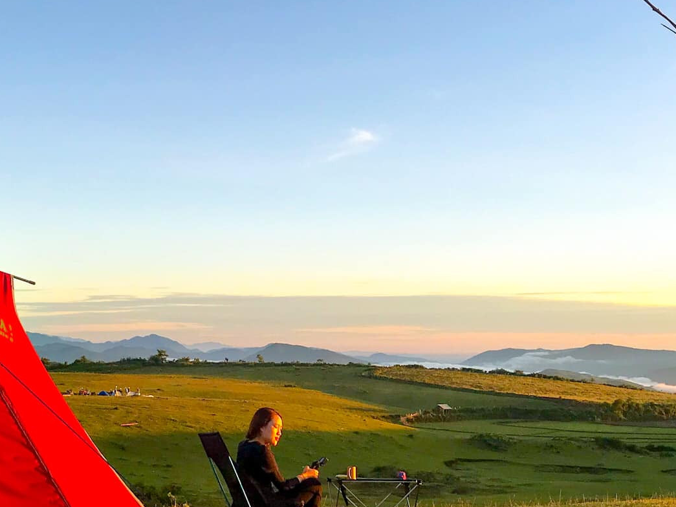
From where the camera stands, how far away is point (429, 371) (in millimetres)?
74182

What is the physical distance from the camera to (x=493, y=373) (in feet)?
250

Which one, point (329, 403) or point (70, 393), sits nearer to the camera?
point (70, 393)

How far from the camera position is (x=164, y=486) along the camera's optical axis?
65.6 ft

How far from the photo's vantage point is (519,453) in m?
31.9

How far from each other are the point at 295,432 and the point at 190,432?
4224 mm

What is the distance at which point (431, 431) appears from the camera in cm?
3720

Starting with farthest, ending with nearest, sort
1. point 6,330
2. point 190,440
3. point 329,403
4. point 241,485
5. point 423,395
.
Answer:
point 423,395 > point 329,403 > point 190,440 > point 241,485 > point 6,330

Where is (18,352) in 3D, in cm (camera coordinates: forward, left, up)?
(769, 297, -93)

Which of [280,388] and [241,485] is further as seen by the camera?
[280,388]

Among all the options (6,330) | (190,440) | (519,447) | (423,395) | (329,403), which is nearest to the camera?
(6,330)

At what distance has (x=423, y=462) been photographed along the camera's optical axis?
28252 mm

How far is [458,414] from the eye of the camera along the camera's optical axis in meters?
47.6

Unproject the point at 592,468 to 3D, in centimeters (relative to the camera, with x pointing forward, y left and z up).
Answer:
(2903, -833, -710)

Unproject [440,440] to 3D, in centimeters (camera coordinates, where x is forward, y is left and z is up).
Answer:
(3368, -393, -727)

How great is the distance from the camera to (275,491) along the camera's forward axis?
9783 mm

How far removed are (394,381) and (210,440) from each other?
54603mm

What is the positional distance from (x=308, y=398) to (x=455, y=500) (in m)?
26.3

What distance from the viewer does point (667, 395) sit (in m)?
69.3

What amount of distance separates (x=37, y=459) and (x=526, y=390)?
63.5m

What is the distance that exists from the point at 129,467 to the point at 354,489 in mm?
6316

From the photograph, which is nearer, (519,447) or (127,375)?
(519,447)

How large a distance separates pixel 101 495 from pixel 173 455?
18.7 m
